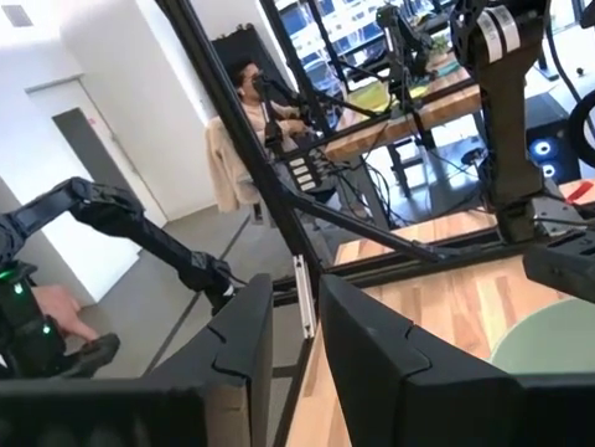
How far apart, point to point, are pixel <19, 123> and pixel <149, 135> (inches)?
56
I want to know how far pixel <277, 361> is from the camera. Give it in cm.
71
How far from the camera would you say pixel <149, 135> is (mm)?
4894
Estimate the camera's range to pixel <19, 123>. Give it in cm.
383
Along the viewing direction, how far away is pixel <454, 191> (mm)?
2542
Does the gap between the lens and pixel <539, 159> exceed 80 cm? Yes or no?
yes
